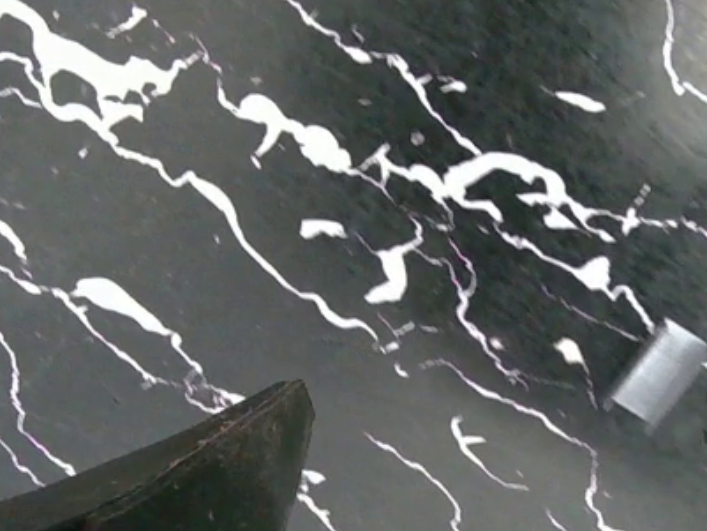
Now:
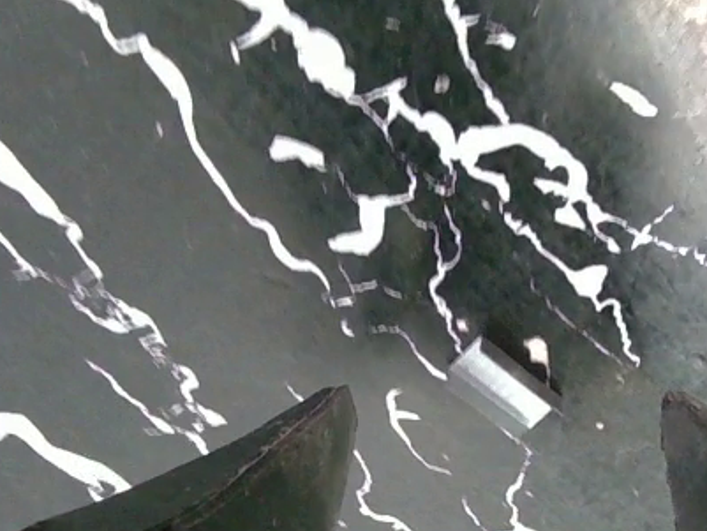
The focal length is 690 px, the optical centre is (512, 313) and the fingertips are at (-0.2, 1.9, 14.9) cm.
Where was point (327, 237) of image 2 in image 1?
[362, 293]
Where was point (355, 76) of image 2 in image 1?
[348, 153]
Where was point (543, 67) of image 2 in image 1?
[495, 98]
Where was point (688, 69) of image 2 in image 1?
[617, 60]
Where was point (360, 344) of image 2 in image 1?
[415, 382]
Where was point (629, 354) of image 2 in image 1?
[655, 334]
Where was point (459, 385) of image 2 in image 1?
[510, 401]
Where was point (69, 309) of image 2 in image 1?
[185, 405]
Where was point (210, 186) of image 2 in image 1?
[264, 274]
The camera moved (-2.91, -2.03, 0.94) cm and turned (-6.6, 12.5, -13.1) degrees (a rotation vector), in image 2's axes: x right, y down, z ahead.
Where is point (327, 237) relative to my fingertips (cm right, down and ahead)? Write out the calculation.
Same point in image 1: (362, 293)
Lens distortion: small
Corrected for the turn = (362, 293) rotated by (6.6, -12.5, 13.1) degrees = (211, 154)
Parallax in x = 211 - 327 = -116 px
Pixels from centre = 211 - 512 = -301 px
Depth = (focal length * move right - pixels from centre * move ahead) / parallax = (690 * (-2.91) - (-301) * 0.94) / (-116) = (-2007.9 - (-282.94)) / (-116) = -1724.96 / (-116) = 14.9 cm
Right of the camera = (x - centre x) * depth / focal length = (327 - 512) * 14.9 / 690 = -4.0 cm
Down from the camera = (y - centre y) * depth / focal length = (237 - 313) * 14.9 / 690 = -1.6 cm
From the fingertips = (right, down, depth) - fingertips = (-4.0, -1.6, 14.9) - (-0.2, 1.9, 14.9) = (-3.8, -3.5, 0.0) cm
Between the fingers? no
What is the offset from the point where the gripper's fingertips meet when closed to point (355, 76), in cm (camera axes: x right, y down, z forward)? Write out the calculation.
Same point in image 1: (348, 153)
Lens distortion: small
Corrected for the turn = (348, 153) rotated by (6.6, -12.5, 13.1) degrees = (225, -5)
Parallax in x = 225 - 355 = -130 px
Pixels from centre = 225 - 512 = -287 px
Depth = (focal length * move right - pixels from centre * move ahead) / parallax = (690 * (-2.91) - (-287) * 0.94) / (-130) = (-2007.9 - (-269.78)) / (-130) = -1738.12 / (-130) = 13.4 cm
Right of the camera = (x - centre x) * depth / focal length = (355 - 512) * 13.4 / 690 = -3.0 cm
Down from the camera = (y - centre y) * depth / focal length = (76 - 313) * 13.4 / 690 = -4.6 cm
From the fingertips = (right, down, depth) - fingertips = (-3.0, -4.6, 13.4) - (-0.2, 1.9, 14.9) = (-2.8, -6.5, -1.5) cm
Between the fingers? no
